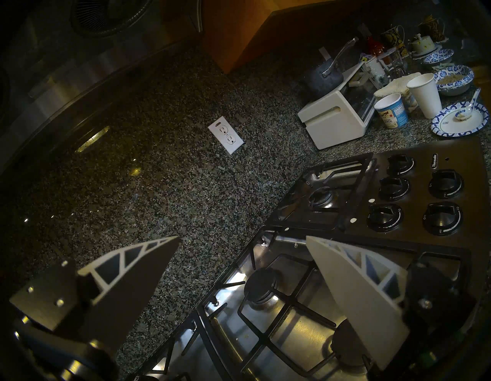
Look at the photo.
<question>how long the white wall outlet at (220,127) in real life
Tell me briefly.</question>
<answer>The length of the white wall outlet at (220,127) is about 11.1 cm.</answer>
